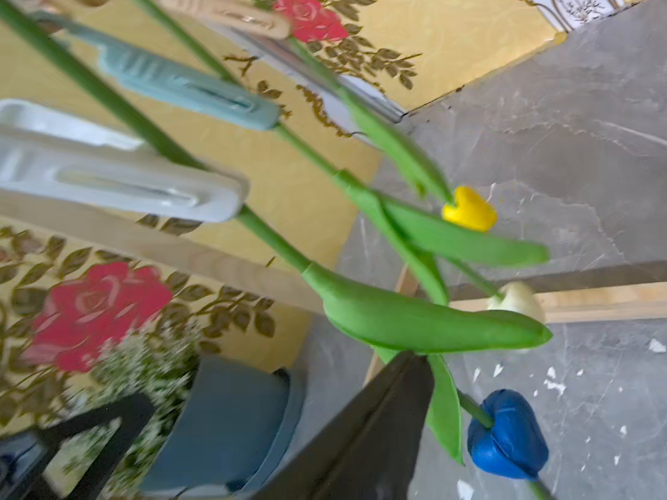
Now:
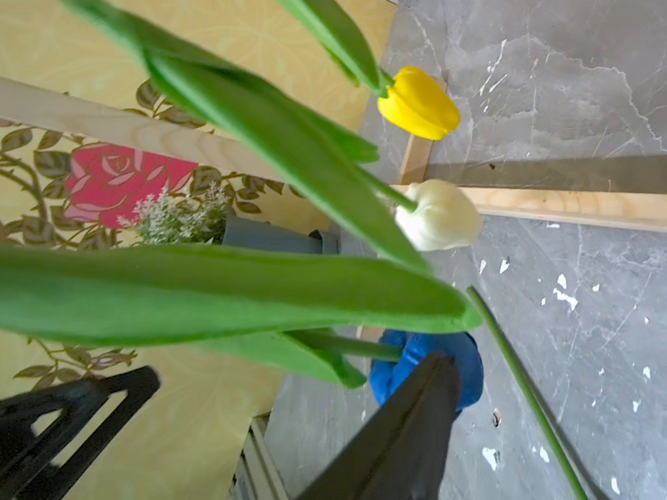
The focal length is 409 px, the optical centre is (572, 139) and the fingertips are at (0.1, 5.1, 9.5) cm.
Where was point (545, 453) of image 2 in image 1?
out of view
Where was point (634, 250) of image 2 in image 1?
[608, 337]
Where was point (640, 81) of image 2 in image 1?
[606, 214]
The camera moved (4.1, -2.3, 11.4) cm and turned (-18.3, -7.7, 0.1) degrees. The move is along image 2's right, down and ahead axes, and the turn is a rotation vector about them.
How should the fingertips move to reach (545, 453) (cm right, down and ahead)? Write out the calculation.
Match in image 1: out of view, so can't triangulate
Estimated depth ~ 25.0 cm
Right of the camera ~ -1.7 cm
Down from the camera ~ 17.9 cm
Offset = (right, down, depth) - fingertips = (-1.7, 17.9, 25.0) - (0.1, 5.1, 9.5) = (-1.8, 12.8, 15.5) cm
If I closed now, would that point be between the fingertips? no
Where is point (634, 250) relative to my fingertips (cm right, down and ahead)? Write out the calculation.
Match in image 1: (608, 337)
Lens distortion: small, but non-square pixels can throw off triangulation
Estimated depth ~ 25.1 cm
Right of the camera ~ 3.8 cm
Down from the camera ~ 6.4 cm
Offset = (right, down, depth) - fingertips = (3.8, 6.4, 25.1) - (0.1, 5.1, 9.5) = (3.7, 1.3, 15.6) cm
If I closed now, would that point be between the fingertips? no
